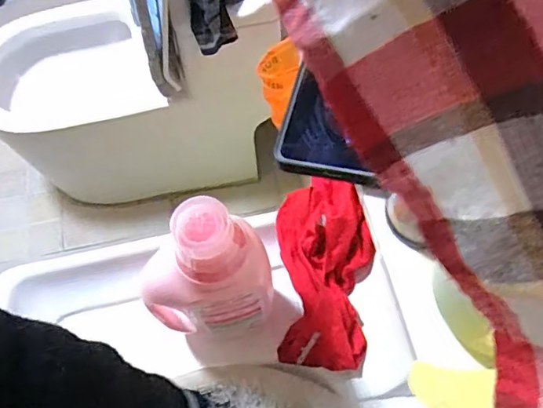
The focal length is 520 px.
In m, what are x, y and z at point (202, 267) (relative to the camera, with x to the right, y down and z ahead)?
(-0.054, 0.049, 0.402)

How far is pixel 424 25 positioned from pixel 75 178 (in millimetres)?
1339

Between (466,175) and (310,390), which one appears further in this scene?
(310,390)

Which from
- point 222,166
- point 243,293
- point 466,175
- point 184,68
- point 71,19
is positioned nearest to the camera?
point 466,175

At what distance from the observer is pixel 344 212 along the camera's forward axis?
1.836 feet

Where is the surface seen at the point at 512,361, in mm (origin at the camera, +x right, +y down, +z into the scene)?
(71, 46, 153)

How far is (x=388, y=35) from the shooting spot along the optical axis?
0.356 feet

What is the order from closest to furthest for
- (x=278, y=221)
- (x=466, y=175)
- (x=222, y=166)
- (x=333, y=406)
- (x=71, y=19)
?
(x=466, y=175) < (x=333, y=406) < (x=278, y=221) < (x=71, y=19) < (x=222, y=166)

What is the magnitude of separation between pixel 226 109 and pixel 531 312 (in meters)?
1.10

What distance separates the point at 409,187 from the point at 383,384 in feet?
1.56

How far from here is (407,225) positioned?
31.1 centimetres

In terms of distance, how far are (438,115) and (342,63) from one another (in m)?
0.03

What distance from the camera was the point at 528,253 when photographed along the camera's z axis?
121 millimetres

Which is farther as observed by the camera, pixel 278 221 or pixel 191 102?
pixel 191 102

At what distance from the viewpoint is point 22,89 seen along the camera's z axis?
1295 millimetres

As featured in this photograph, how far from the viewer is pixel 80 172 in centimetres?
130.9

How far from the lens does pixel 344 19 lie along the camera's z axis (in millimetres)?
108

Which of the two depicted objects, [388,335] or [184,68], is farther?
[184,68]

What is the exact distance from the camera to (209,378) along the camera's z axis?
57.4cm

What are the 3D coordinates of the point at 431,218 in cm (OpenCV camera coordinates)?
(4.2, 0.4, 13.5)

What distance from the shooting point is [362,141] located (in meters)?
0.13

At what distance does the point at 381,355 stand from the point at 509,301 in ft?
1.49

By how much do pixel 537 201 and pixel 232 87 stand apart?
3.496 feet
